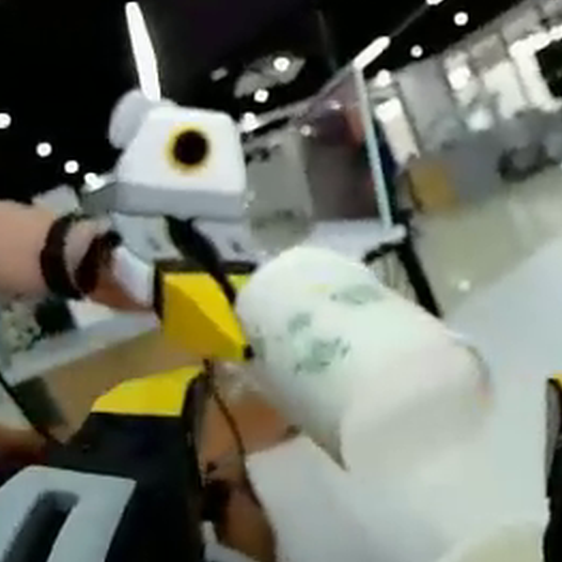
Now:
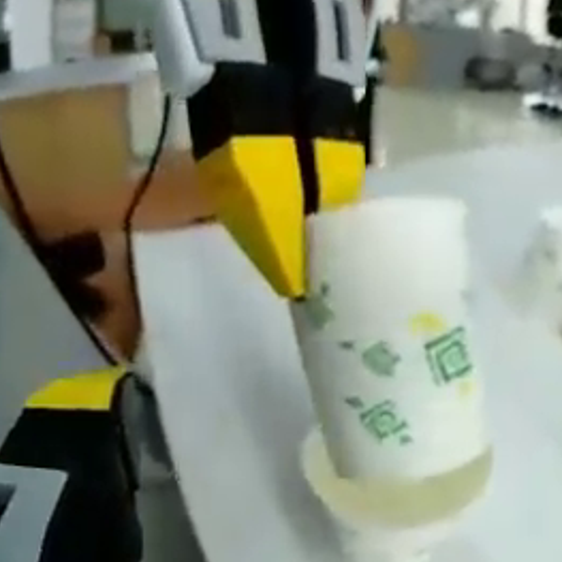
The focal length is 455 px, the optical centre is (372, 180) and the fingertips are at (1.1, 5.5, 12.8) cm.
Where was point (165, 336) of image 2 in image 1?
[294, 534]
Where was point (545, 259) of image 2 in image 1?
out of view
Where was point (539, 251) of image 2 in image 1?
out of view
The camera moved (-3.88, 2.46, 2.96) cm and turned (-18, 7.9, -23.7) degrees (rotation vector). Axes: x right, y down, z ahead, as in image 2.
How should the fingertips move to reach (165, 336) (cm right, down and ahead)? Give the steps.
Match in image 1: (294, 534)
Lens distortion: too large to triangulate
Estimated depth ≈ 30.1 cm
Right of the camera ≈ -15.5 cm
Down from the camera ≈ 11.7 cm
Offset = (right, down, depth) - fingertips = (-15.5, 11.7, 30.1) - (1.1, 5.5, 12.8) = (-16.6, 6.2, 17.3) cm
Would closing now pinch that exact spot? no
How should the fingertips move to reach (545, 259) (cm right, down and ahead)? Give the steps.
Match in image 1: out of view, so can't triangulate
Estimated depth ≈ 32.5 cm
Right of the camera ≈ 13.2 cm
Down from the camera ≈ 6.0 cm
Offset = (right, down, depth) - fingertips = (13.2, 6.0, 32.5) - (1.1, 5.5, 12.8) = (12.1, 0.5, 19.7) cm
Would closing now pinch that exact spot? no
